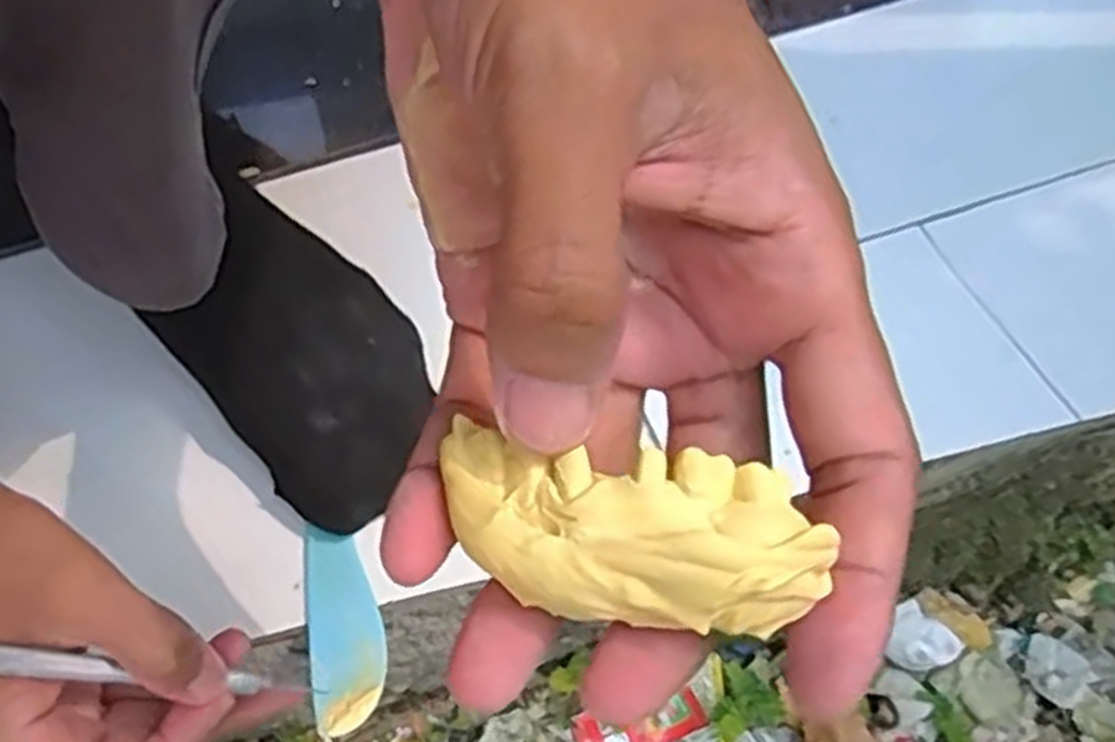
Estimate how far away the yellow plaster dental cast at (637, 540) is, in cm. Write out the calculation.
Opposite edges: (443, 502), (839, 558)
Real span ≈ 6.3 cm
Span in the image = √((839 - 443)² + (558 - 502)²) = 400 px
Focal length ≈ 1030 px
Depth = focal length · real span / span in the image = 1030 · 6.3 / 400 = 16.2 cm
